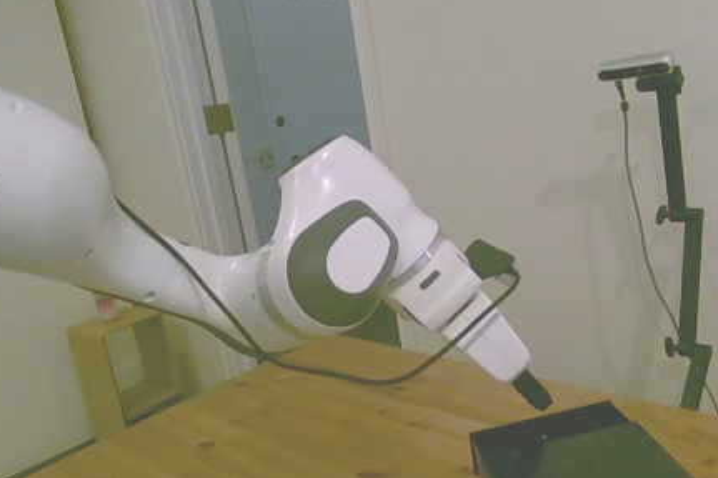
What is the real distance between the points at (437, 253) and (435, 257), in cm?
0.4
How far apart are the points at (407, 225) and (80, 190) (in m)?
0.263
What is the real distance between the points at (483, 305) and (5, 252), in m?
0.344
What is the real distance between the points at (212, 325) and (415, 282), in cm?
18.2
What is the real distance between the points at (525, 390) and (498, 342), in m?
0.117
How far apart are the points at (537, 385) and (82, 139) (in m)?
0.452
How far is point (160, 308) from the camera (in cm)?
54.2
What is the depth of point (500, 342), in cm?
55.4
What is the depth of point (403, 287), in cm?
58.5
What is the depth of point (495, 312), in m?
0.552
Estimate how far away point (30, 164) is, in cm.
38.0
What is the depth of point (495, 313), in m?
0.552
